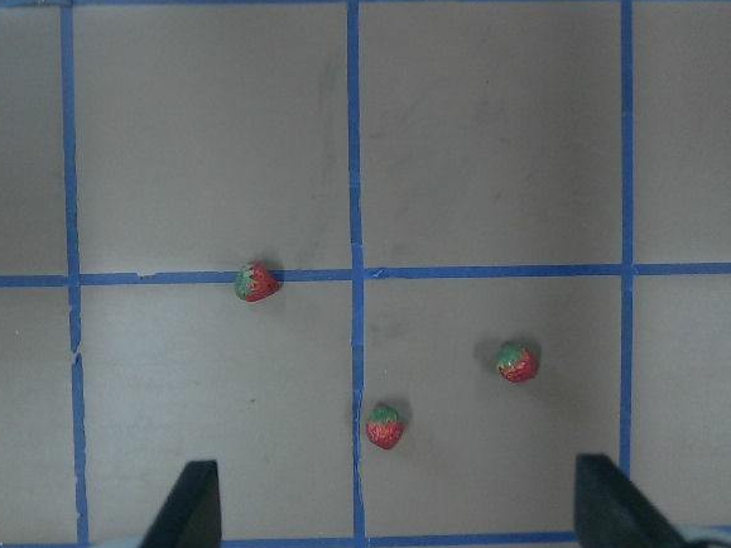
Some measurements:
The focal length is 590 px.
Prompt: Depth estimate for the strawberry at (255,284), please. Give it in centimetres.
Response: The range from the camera to the strawberry at (255,284) is 48.2 cm.

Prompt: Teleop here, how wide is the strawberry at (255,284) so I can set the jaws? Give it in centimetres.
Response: The strawberry at (255,284) is approximately 3.1 cm in width.

